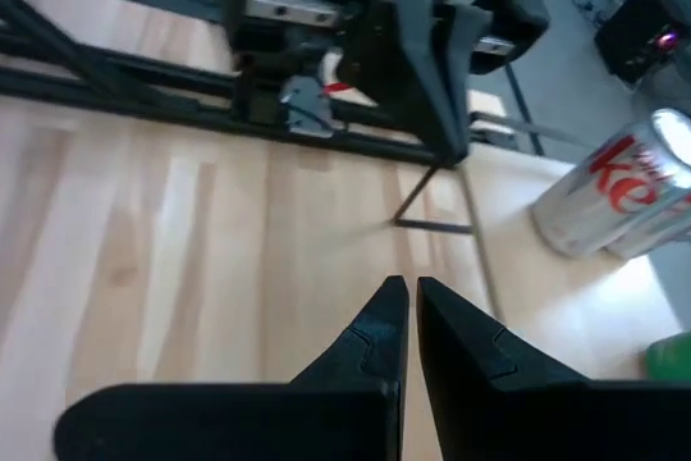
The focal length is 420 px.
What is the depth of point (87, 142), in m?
0.402
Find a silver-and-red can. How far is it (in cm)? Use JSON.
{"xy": [640, 174], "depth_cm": 27.8}
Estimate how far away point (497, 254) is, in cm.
32.8
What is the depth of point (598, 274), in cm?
36.1
